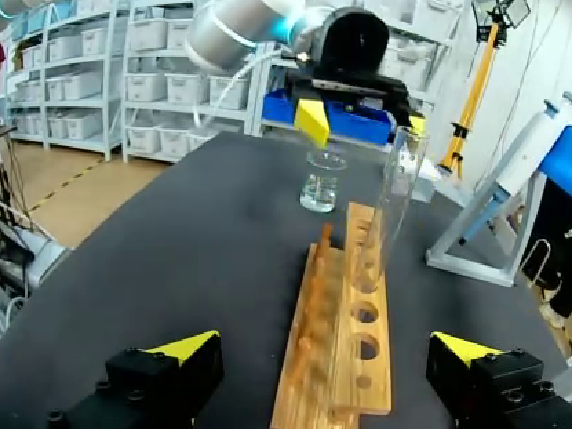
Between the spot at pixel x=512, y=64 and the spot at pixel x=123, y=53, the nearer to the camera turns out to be the spot at pixel x=512, y=64.
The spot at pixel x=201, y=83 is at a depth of 1.95 meters.
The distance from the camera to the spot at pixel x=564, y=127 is 0.20 meters.
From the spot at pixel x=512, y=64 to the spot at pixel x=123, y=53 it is 3.36 meters.
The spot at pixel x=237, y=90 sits 1.90 meters from the camera.
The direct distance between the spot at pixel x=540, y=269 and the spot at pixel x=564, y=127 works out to 1.39 meters.
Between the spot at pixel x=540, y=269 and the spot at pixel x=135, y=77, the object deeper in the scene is the spot at pixel x=135, y=77.
